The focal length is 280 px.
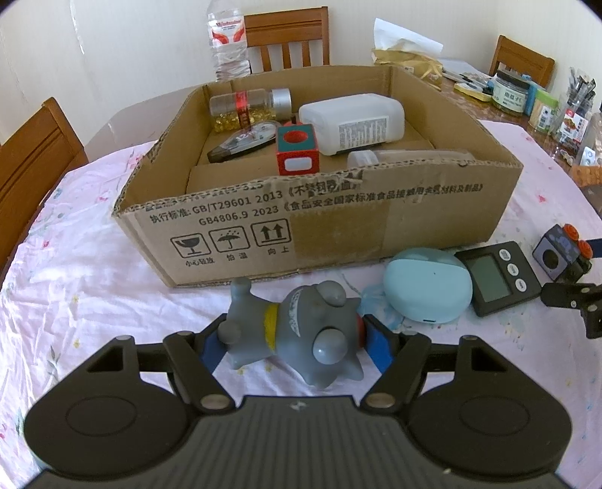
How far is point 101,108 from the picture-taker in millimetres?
1022

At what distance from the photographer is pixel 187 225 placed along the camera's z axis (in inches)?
5.61

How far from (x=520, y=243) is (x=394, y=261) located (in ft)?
0.45

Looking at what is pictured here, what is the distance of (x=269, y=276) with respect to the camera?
0.19 metres

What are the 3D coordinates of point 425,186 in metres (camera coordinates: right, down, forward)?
(0.069, -0.036, 0.137)

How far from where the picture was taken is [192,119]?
25.4 centimetres

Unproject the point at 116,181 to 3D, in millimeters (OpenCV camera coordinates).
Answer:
(-228, -89, 290)

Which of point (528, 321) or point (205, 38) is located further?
point (205, 38)

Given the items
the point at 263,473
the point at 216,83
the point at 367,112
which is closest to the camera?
the point at 263,473

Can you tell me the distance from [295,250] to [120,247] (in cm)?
16.4

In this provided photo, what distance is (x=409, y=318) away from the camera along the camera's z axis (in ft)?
0.50

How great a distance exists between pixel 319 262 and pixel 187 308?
94mm

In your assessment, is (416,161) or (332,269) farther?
(332,269)

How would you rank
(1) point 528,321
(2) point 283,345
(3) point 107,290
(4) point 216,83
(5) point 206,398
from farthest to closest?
1. (4) point 216,83
2. (3) point 107,290
3. (1) point 528,321
4. (2) point 283,345
5. (5) point 206,398

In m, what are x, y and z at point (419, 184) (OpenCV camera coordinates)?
(0.065, -0.036, 0.136)

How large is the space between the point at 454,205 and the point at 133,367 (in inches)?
6.98

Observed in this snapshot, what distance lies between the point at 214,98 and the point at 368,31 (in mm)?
1117

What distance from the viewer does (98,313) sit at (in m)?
0.17

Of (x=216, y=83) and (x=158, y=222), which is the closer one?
(x=158, y=222)

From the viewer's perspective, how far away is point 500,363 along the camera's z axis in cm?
6.7

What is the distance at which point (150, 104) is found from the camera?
0.50 meters

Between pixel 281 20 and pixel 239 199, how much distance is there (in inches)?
45.44

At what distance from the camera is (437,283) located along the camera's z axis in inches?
6.01
